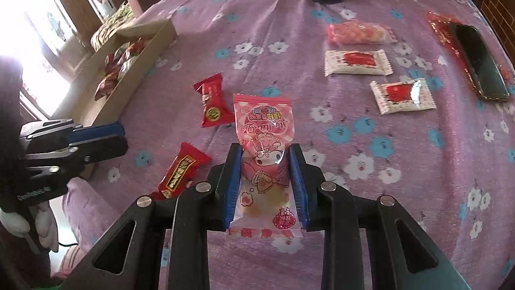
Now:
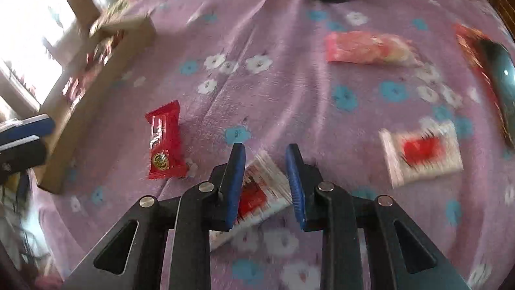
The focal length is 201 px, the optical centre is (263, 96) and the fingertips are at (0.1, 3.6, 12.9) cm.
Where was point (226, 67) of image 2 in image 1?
[254, 51]
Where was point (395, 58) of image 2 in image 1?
[376, 38]
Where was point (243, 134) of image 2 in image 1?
[274, 91]
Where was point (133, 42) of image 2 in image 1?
[161, 39]
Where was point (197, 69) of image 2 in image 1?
[229, 53]
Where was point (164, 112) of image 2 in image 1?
[210, 81]
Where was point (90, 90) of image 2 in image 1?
[127, 77]
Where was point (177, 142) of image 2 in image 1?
[224, 100]
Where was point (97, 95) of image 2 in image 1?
[134, 81]
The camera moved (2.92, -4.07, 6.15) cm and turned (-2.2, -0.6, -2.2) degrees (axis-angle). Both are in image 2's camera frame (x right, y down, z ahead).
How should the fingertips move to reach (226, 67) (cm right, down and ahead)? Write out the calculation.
Same point in image 1: (254, 51)
Lens distortion: small
With the camera's turn undone = (254, 51) rotated by (2.2, 0.6, 2.2) degrees = (258, 43)
Disparity in x = 258 - 226 = 32 px
Pixels from centre = 258 - 263 = -5 px
Depth = (focal length * move right - pixels from centre * move ahead) / disparity = (201 * 2.92 - (-5) * 6.15) / 32 = (586.92 - (-30.75)) / 32 = 617.67 / 32 = 19.3 cm
Right of the camera = (x - centre x) * depth / focal length = (226 - 263) * 19.3 / 201 = -3.6 cm
Down from the camera = (y - centre y) * depth / focal length = (67 - 96) * 19.3 / 201 = -2.8 cm
Offset = (right, down, depth) - fingertips = (-3.6, -2.8, 19.3) - (0.1, 3.6, 12.9) = (-3.7, -6.4, 6.4) cm
If I closed now, would that point be between the fingertips? no
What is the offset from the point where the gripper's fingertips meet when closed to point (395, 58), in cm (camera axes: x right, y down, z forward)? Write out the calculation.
Same point in image 1: (376, 38)
Lens distortion: too large to triangulate
Estimated depth: about 15.1 cm
Right of the camera: about 12.0 cm
Down from the camera: about -3.5 cm
Offset = (right, down, depth) - fingertips = (12.0, -3.5, 15.1) - (0.1, 3.6, 12.9) = (11.9, -7.1, 2.2) cm
If I closed now, would that point be between the fingertips? no
